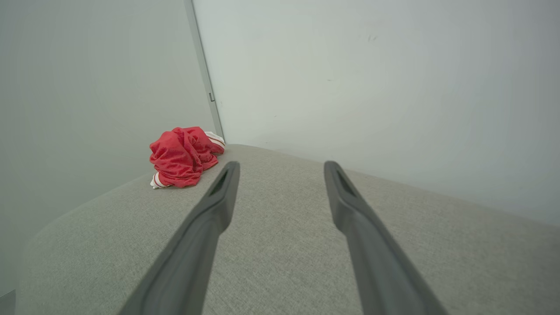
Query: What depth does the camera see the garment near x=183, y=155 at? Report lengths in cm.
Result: 42.7 cm, roughly.
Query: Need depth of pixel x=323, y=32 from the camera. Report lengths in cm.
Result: It's about 52.5 cm away.
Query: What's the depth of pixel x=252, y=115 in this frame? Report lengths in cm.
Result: Pixel x=252, y=115 sits about 80.5 cm away.
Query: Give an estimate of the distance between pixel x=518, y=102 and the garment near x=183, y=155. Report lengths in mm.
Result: It comes to 620 mm.
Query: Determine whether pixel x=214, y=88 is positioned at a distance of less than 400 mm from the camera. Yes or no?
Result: no
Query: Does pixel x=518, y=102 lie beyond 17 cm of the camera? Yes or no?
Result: yes
